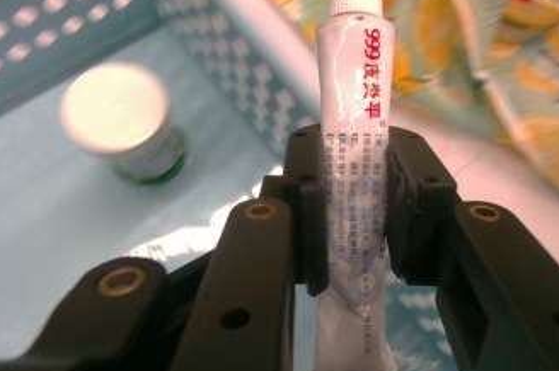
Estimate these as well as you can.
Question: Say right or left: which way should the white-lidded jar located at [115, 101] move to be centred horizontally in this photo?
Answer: Right

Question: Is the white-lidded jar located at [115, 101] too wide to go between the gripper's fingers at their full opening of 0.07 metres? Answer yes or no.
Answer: No

